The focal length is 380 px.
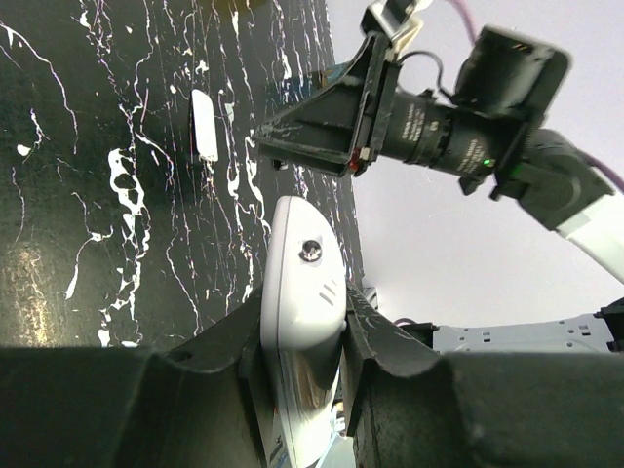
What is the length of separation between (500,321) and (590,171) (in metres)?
0.534

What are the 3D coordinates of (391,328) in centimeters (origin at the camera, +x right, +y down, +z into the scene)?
(1.9, 2.2, 9.3)

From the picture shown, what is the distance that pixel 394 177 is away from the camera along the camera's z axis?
2.635ft

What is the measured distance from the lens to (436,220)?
78.4 centimetres

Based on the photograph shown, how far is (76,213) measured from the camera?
0.697 ft

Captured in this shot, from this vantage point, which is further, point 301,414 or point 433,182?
point 433,182

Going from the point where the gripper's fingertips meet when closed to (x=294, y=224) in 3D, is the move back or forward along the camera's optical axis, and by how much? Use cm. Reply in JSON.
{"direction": "back", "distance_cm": 5.3}

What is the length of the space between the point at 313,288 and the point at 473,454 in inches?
2.15

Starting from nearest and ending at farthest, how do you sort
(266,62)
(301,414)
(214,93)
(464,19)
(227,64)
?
1. (301,414)
2. (214,93)
3. (227,64)
4. (266,62)
5. (464,19)

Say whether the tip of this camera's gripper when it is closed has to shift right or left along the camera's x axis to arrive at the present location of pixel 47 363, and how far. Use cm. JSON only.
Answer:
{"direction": "left", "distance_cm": 2.2}

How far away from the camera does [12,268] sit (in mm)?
179

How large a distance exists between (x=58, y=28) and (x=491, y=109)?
0.303 m

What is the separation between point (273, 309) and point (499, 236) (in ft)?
2.498

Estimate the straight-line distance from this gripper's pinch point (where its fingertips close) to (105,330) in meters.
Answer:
0.144

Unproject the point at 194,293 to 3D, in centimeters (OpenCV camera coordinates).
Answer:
(-9.3, 4.4, 29.7)

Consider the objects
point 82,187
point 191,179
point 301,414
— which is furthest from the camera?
point 191,179

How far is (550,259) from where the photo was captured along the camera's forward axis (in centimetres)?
71.7

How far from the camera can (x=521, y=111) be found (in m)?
0.307

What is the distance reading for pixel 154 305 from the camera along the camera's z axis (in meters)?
0.258

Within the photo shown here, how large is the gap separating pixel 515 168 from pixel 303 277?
29.0cm

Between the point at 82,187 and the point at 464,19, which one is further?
the point at 464,19

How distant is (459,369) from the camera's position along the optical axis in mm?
36

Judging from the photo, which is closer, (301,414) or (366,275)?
(301,414)

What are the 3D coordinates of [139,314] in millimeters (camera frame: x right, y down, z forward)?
(-113, 50, 246)

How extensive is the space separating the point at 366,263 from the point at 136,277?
644mm

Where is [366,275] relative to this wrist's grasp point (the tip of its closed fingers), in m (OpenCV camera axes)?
(0.119, 0.065, 0.702)

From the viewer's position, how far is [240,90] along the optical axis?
397mm
